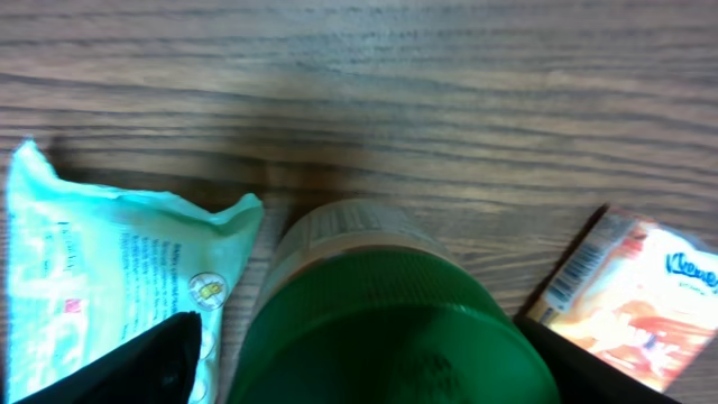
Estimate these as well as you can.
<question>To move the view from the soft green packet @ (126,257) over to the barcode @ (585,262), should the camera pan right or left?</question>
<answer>right</answer>
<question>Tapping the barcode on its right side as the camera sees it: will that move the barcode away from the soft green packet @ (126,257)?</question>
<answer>no</answer>
